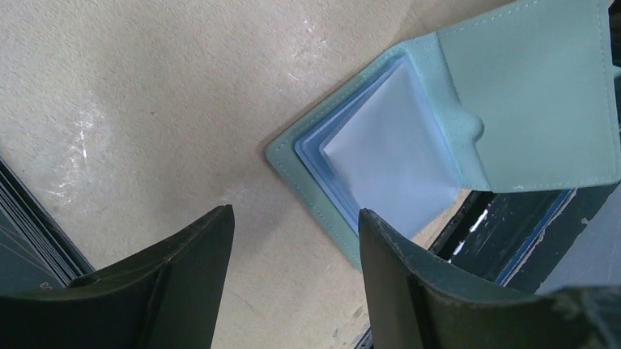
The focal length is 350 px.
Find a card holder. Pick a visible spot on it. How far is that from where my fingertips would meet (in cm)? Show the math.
Where the fingertips would meet: at (295, 214), depth ≈ 14.8 cm
Card holder: at (502, 122), depth ≈ 16.6 cm
Ahead = object depth - fingertip depth = 16.6 - 14.8 = 1.8 cm
Right of the fingertips ≈ 9.9 cm
Down from the fingertips ≈ -4.1 cm
Total distance = √(ahead² + right² + down²) = √(1.8² + 9.9² + (-4.1)²) = 10.9 cm
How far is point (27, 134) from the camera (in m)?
0.125
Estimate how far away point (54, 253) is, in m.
0.137
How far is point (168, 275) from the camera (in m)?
0.079
